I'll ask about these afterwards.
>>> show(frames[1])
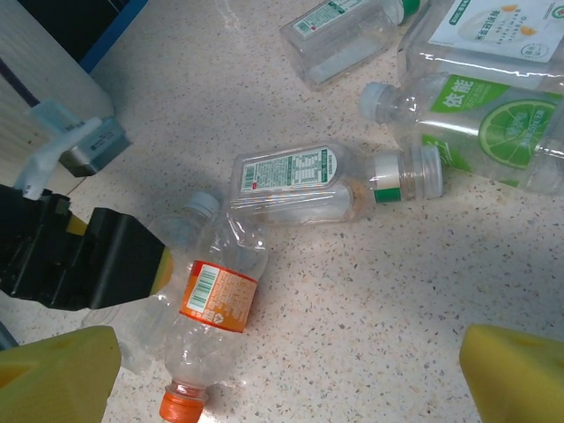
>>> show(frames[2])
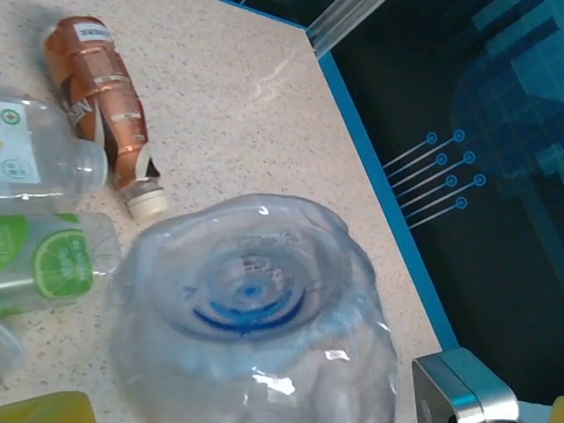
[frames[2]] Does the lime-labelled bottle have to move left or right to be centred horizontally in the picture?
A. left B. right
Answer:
B. right
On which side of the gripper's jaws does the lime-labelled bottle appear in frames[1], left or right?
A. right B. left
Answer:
A. right
